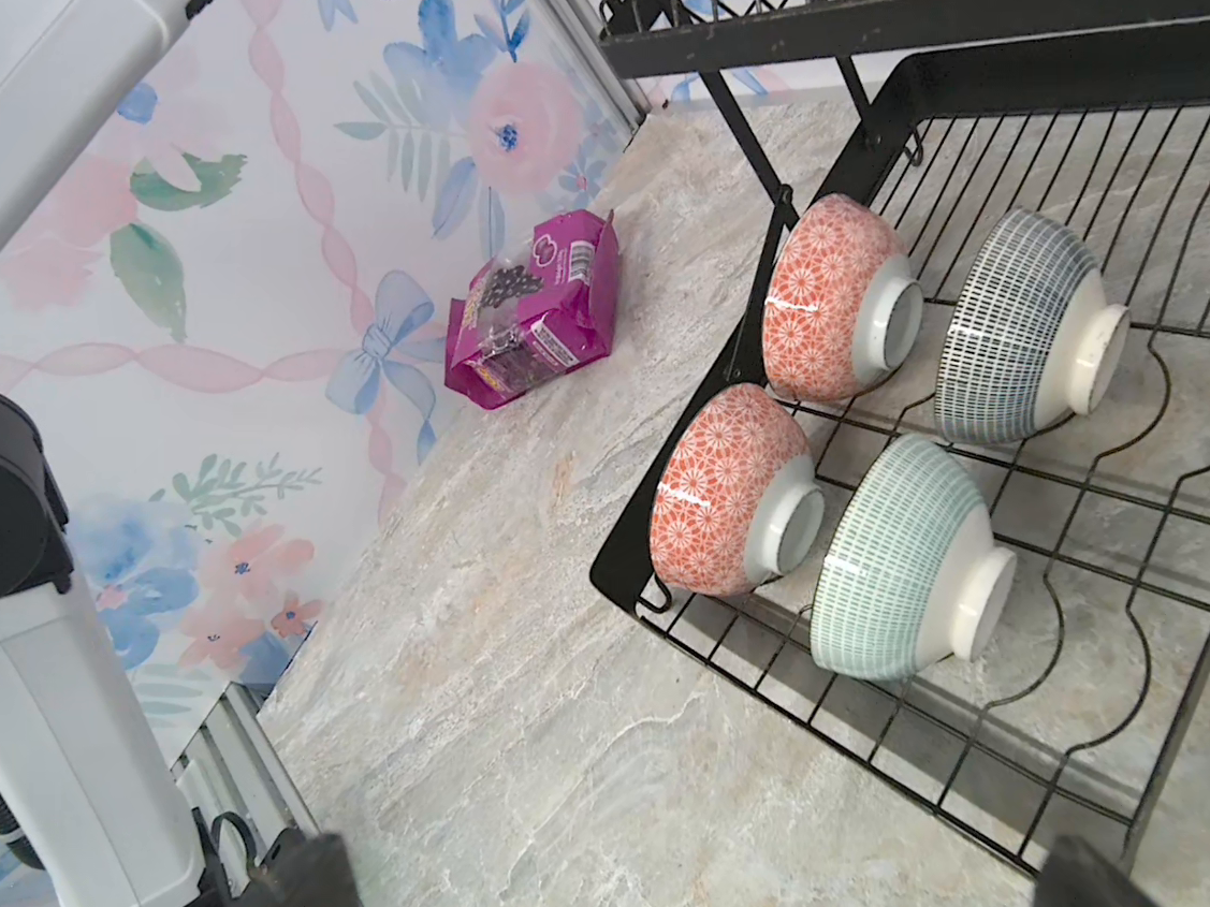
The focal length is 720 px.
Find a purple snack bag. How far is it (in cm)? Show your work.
Position in the image: (529, 327)
Edges: (446, 350), (616, 268)
Span in the image = sqrt((616 - 446)**2 + (350 - 268)**2) = 189 px
True span ~ 17.1 cm
Distance = focal length * true span / span in the image = 720 * 17.1 / 189 = 65.1 cm
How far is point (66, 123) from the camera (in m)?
0.273
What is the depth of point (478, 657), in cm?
54.9
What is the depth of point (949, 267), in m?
0.457
